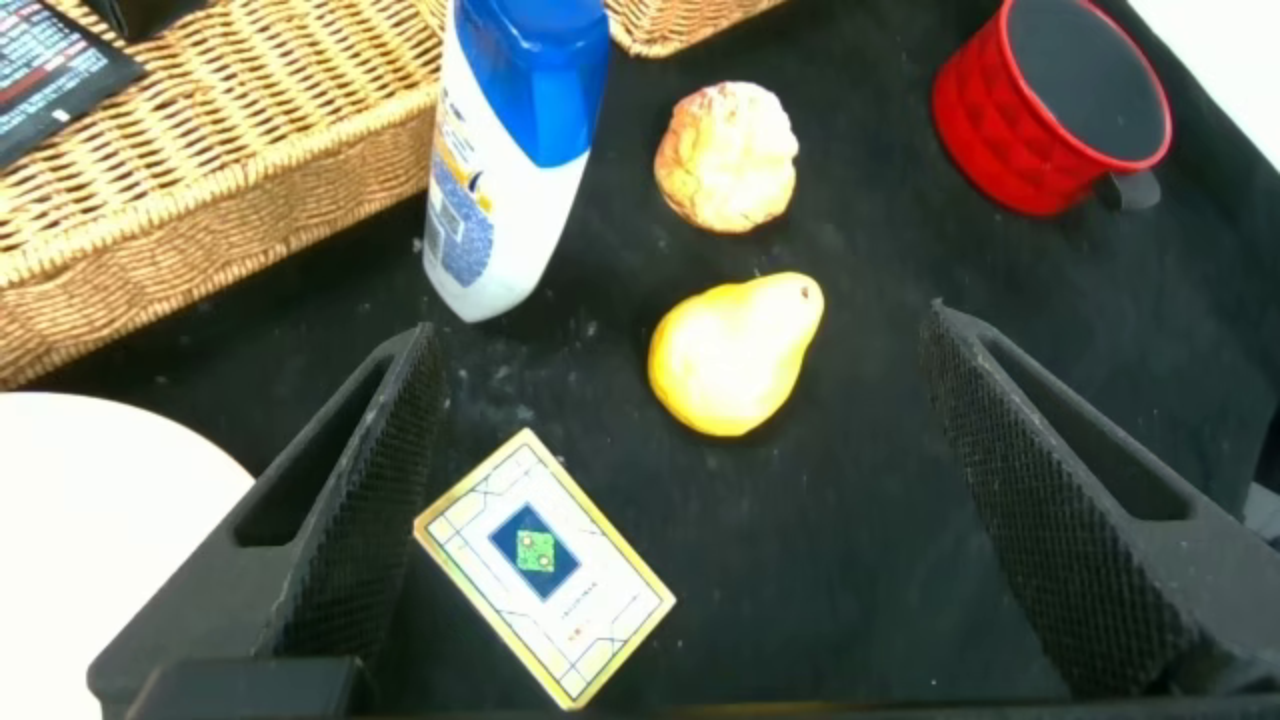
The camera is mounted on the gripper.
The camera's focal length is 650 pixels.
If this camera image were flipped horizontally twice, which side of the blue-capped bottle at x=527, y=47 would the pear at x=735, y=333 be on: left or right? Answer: right
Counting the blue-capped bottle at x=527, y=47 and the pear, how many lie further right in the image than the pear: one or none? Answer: none
